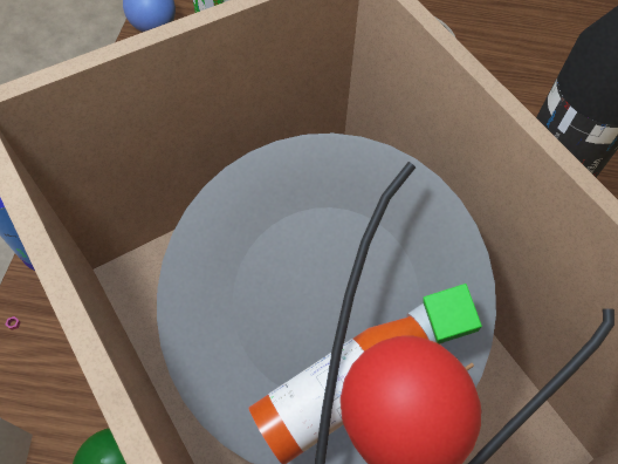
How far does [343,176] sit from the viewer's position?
0.443 meters

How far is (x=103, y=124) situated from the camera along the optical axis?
0.431 m

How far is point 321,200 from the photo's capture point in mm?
451

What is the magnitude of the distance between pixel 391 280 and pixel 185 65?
8.33 inches

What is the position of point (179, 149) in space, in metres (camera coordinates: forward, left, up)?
(0.495, 0.104, 0.067)

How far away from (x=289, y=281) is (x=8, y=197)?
0.195m

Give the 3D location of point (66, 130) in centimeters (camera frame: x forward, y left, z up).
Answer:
(41.7, 16.3, 6.8)

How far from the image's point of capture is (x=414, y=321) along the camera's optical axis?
398 millimetres

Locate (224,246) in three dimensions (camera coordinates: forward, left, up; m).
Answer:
(0.458, 0.064, -0.011)

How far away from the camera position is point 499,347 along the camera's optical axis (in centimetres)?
52.6

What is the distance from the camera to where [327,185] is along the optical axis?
0.448 meters

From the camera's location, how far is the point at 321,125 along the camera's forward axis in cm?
58.1

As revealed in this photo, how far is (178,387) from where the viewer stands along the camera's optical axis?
0.439 metres

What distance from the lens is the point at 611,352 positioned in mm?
395
